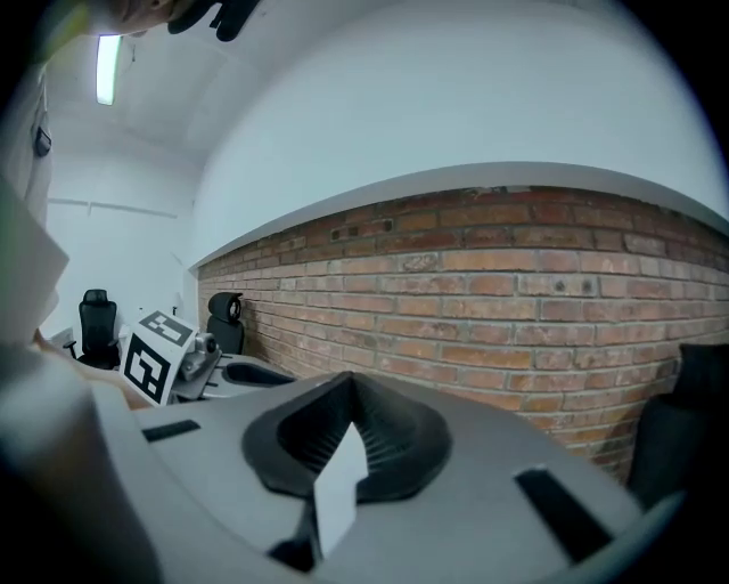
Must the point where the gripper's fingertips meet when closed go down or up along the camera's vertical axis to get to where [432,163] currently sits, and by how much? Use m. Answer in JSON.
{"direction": "up", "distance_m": 0.300}

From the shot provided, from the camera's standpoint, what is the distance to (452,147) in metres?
0.255

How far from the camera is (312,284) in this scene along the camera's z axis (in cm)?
61.1

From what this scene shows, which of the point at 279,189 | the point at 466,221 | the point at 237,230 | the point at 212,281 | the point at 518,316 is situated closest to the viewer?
the point at 518,316

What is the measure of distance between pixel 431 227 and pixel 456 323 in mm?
249

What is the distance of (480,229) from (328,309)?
502 mm

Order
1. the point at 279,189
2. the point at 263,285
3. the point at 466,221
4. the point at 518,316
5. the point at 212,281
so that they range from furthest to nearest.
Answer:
1. the point at 212,281
2. the point at 263,285
3. the point at 279,189
4. the point at 466,221
5. the point at 518,316

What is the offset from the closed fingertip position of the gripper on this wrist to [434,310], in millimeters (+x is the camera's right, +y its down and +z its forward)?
(183, -3, 306)

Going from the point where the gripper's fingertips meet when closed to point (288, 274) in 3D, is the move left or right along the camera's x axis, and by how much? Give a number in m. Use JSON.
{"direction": "left", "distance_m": 0.306}

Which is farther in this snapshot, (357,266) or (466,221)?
(357,266)

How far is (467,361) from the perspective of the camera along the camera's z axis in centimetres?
36.8

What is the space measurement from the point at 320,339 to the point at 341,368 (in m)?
0.127

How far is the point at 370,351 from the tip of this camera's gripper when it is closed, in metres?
0.412

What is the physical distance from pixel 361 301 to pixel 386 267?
0.126m

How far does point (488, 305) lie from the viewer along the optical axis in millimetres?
351

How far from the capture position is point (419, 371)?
0.425 metres

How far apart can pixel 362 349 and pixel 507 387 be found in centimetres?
40.6

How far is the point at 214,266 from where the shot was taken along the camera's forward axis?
3.956ft

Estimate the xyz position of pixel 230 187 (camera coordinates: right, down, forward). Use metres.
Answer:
(-0.740, -0.573, 0.729)

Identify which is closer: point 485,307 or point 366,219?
point 485,307

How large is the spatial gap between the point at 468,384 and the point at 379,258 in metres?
0.412

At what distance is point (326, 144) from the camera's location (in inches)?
15.58

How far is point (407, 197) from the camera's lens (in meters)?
0.439

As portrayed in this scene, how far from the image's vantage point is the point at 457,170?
273 mm

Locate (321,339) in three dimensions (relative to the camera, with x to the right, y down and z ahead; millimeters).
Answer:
(-150, 172, 589)

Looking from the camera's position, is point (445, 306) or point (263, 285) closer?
point (445, 306)

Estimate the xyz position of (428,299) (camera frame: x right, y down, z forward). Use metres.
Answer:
(0.163, 0.021, 0.420)
